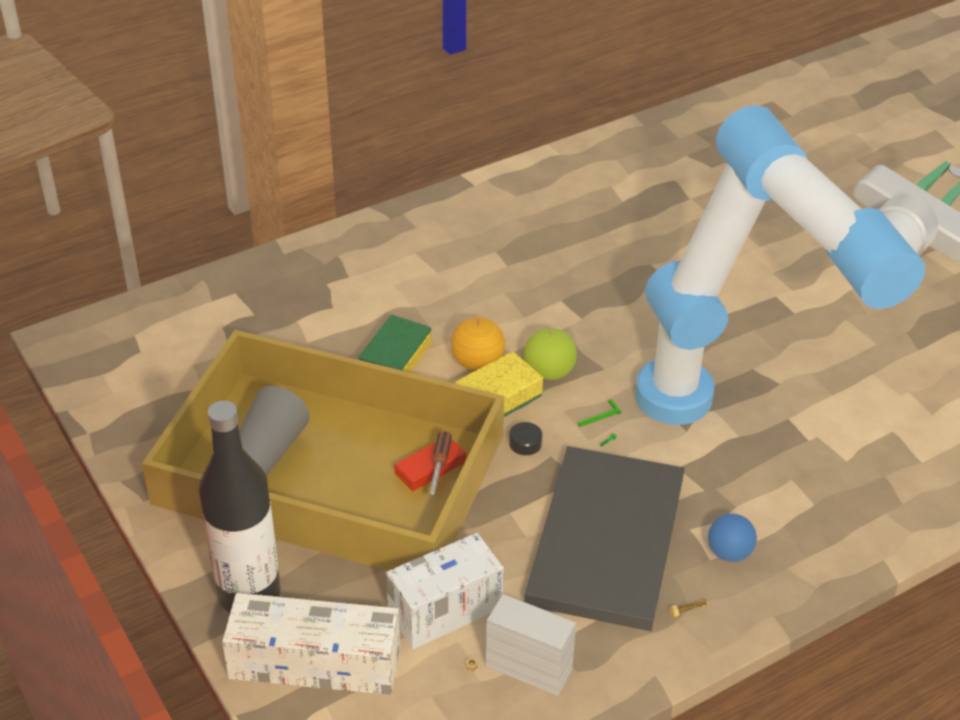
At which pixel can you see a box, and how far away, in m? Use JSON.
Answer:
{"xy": [312, 643], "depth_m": 1.678}

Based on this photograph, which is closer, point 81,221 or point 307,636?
point 307,636

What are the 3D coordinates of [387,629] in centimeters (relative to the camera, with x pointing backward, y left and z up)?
(-169.3, 10.2, -29.8)

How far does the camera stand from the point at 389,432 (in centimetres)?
201.1

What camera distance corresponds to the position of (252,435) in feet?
6.265

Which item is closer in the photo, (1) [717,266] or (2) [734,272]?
(1) [717,266]

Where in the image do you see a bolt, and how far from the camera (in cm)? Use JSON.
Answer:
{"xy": [687, 607], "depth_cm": 179.8}

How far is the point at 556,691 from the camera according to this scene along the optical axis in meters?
1.710

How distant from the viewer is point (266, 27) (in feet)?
9.068

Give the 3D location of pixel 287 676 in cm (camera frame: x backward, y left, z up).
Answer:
(-171.2, 21.5, -35.4)

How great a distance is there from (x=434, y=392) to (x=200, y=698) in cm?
86.2

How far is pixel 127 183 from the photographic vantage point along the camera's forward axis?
11.768 ft

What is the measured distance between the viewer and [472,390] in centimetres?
196.7

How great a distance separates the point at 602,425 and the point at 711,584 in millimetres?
290

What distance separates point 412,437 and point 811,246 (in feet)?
2.354

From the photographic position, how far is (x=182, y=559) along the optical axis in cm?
185.5

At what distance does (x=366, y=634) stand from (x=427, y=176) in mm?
2066

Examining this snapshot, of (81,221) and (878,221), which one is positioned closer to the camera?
(878,221)

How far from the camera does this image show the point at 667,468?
6.371 ft
